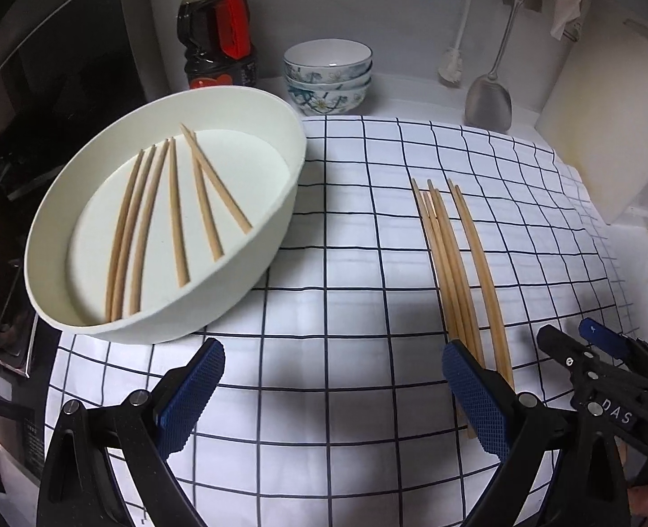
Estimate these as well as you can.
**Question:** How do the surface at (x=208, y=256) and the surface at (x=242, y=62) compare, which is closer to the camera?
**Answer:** The surface at (x=208, y=256).

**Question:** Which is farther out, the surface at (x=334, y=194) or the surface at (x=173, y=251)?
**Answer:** The surface at (x=334, y=194).

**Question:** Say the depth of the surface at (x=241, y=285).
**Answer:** 0.172 m.

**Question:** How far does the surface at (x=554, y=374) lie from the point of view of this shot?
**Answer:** 0.171 m.

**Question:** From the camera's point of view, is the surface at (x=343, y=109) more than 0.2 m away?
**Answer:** Yes.

